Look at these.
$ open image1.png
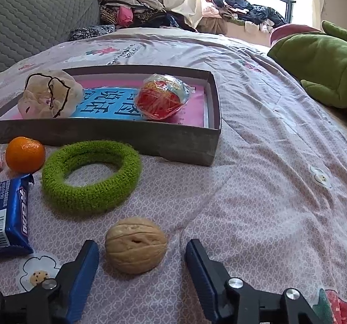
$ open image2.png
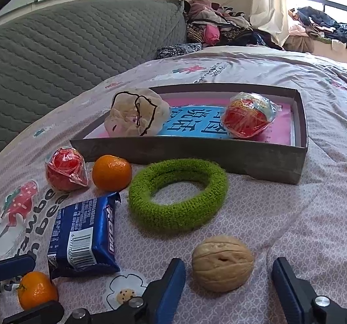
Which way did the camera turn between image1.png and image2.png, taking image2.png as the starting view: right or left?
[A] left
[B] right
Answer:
[B]
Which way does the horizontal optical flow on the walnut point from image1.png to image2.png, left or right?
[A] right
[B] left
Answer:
[A]
